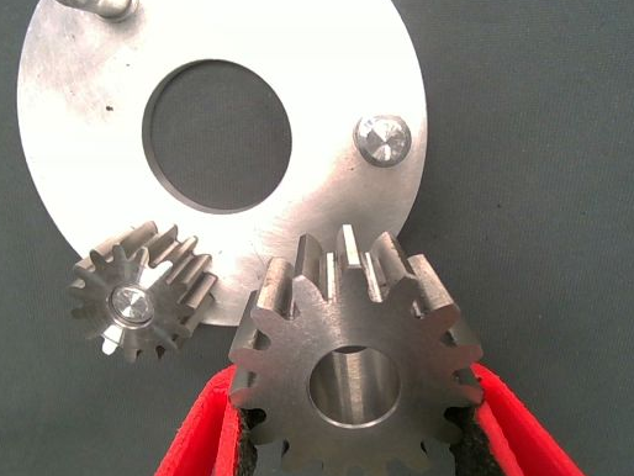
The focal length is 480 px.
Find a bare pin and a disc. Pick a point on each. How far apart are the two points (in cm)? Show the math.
Bare pin: at (384, 141), depth ≈ 14.6 cm
Disc: at (328, 67), depth ≈ 14.3 cm
Difference in the image plane ≈ 2.8 cm
Depth difference = 14.6 − 14.3 = 0.3 cm
Straight-line distance = √(difference in the image plane² + depth difference²) = √(2.8² + 0.3²) = 2.8 cm
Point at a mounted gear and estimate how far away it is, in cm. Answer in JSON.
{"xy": [136, 303], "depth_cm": 14.6}
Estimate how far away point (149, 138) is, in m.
0.161
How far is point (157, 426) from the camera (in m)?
0.204
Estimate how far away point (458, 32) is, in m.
0.142
